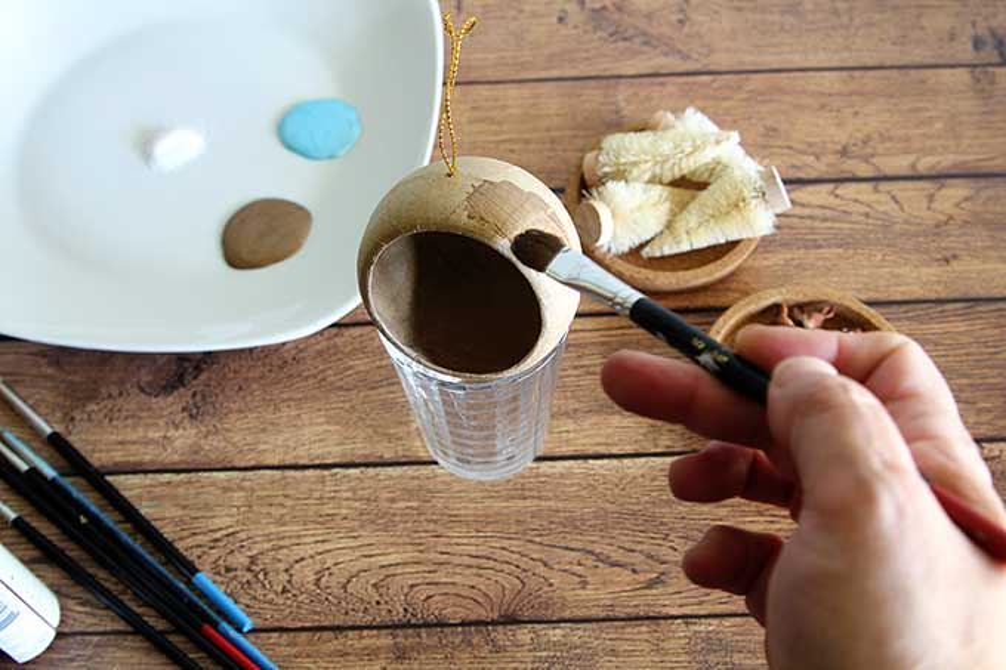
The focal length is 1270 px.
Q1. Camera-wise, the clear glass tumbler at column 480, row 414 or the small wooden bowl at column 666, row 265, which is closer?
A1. clear glass tumbler

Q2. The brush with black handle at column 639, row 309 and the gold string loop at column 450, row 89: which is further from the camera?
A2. gold string loop

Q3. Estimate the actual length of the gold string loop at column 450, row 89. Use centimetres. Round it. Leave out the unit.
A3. 5

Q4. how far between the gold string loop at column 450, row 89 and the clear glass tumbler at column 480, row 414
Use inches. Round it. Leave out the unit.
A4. 4

